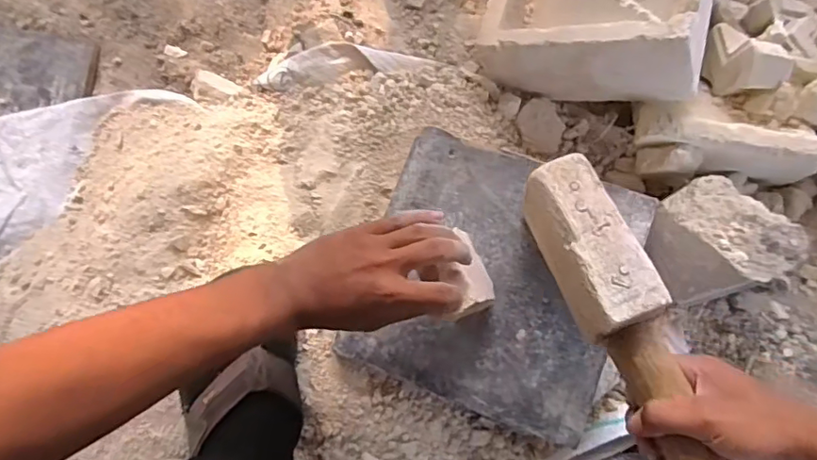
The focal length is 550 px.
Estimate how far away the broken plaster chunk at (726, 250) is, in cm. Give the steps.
Edges: (672, 300), (804, 229)
Physical size ≈ 14.5 cm
Size in the image = √((804 - 672)² + (300 - 229)²) = 150 px
Distance = focal length × physical size / size in the image = 550 × 14.5 / 150 = 53.2 cm
